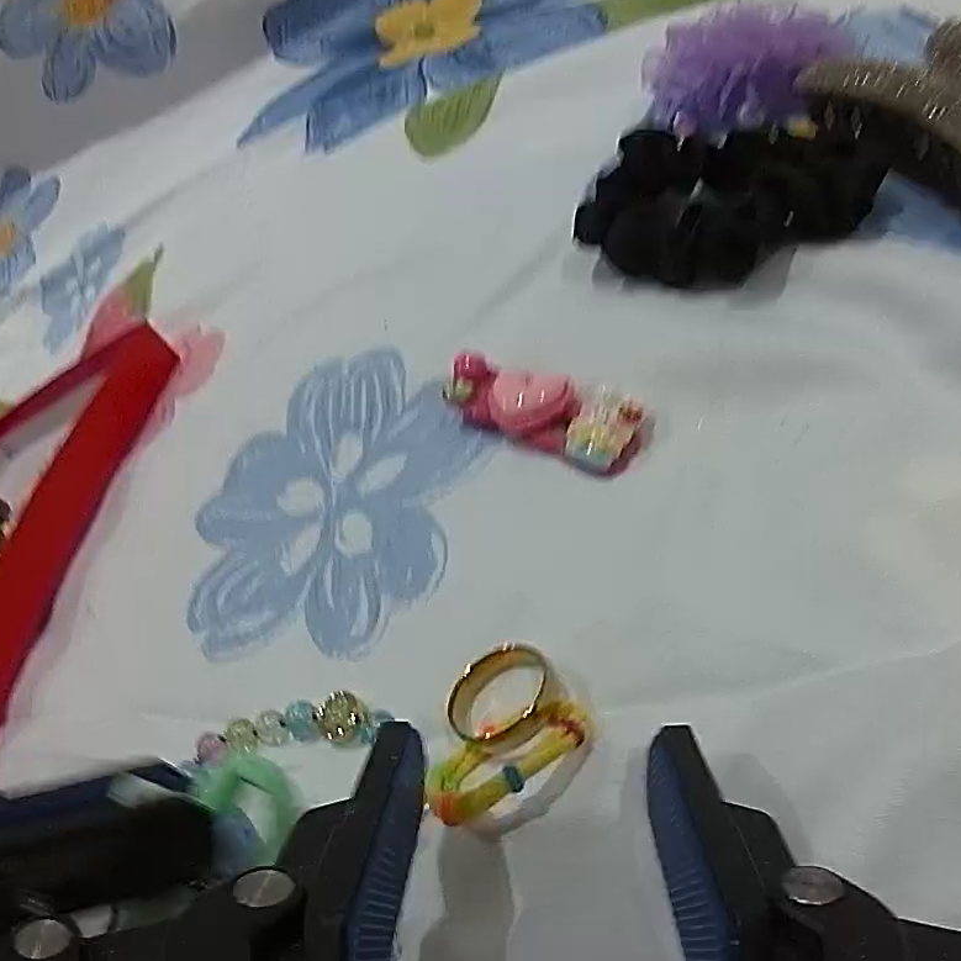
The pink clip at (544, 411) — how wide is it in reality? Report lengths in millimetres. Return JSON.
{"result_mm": 19}

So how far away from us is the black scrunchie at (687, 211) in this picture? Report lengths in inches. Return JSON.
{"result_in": 7.0}

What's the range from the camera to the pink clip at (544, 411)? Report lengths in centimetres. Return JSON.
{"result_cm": 18.3}

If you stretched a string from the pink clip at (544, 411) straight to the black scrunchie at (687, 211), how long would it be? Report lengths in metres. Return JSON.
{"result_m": 0.064}

